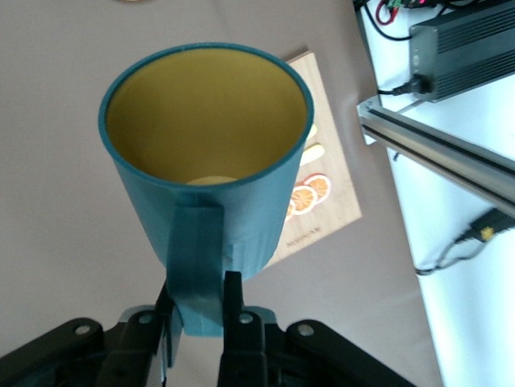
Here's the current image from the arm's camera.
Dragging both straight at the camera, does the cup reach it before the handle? No.
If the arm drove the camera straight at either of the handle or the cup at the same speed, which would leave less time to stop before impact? The handle.
